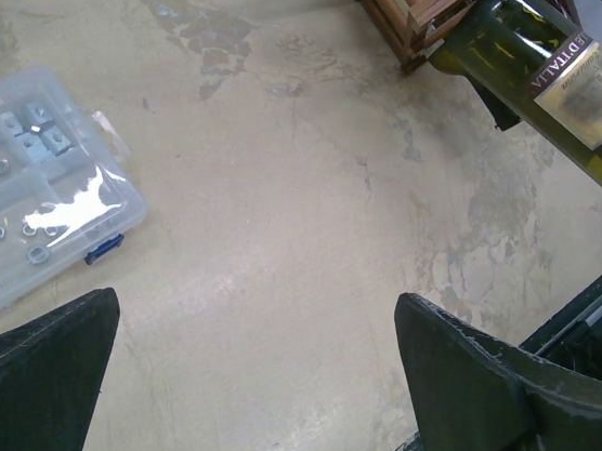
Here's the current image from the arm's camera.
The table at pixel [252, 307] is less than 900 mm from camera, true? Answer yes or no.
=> Yes.
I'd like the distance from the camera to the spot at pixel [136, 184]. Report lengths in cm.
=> 37.9 cm.
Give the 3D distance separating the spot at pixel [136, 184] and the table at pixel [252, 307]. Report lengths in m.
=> 0.141 m.
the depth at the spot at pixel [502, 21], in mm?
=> 365 mm.
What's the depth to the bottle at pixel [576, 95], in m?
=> 0.361 m.
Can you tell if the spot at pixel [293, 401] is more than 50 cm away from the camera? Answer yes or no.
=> No.
